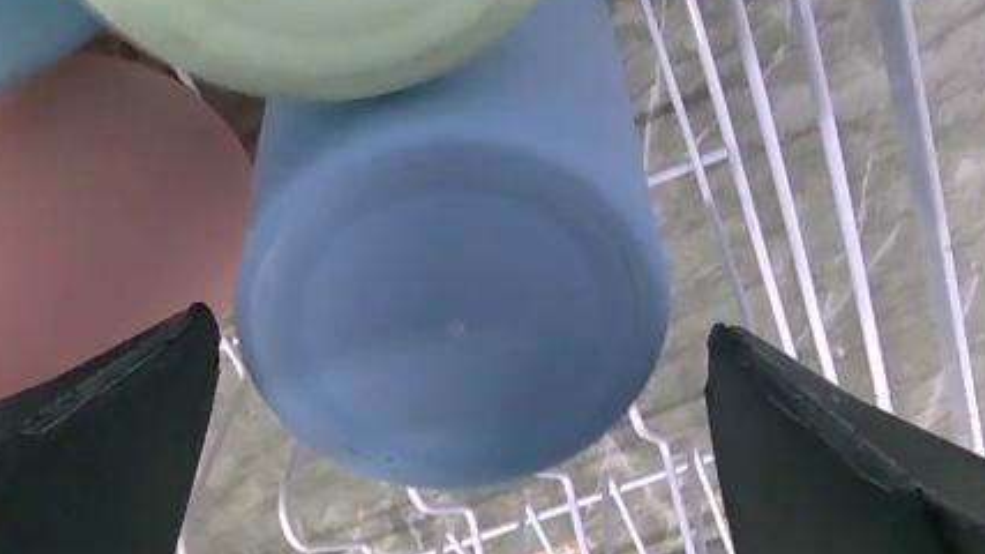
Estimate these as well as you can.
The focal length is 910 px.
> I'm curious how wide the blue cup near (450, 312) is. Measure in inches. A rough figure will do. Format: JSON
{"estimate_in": 2}
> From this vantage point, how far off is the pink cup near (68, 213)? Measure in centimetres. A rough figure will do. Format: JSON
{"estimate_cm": 17}
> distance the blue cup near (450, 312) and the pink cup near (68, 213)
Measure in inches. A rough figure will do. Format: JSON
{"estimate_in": 4}
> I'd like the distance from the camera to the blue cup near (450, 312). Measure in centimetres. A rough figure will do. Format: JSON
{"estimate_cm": 12}
